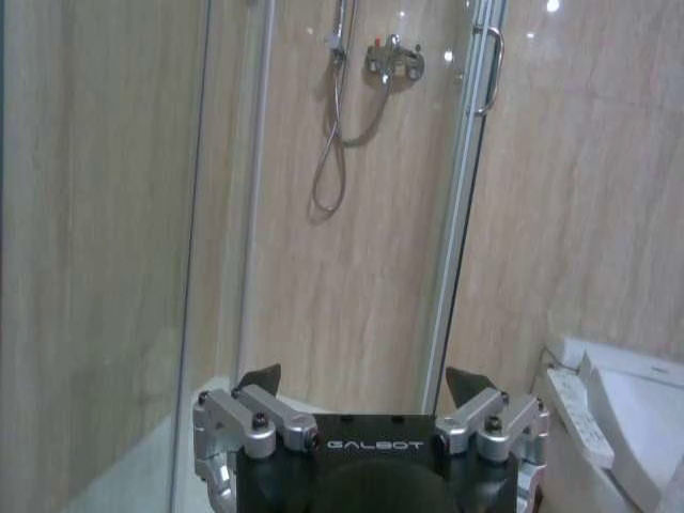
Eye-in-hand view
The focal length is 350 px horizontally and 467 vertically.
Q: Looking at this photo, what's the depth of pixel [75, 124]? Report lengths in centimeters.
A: Estimated at 69.0cm.
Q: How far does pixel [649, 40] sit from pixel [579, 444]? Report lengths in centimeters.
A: Around 102.7cm.
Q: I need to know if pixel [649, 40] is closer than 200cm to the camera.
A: yes
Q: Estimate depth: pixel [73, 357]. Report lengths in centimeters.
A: 77.9cm or so.
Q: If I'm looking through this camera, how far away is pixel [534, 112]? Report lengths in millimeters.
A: It's 1228mm away.
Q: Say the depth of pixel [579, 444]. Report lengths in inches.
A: The camera is 33.4in from pixel [579, 444].
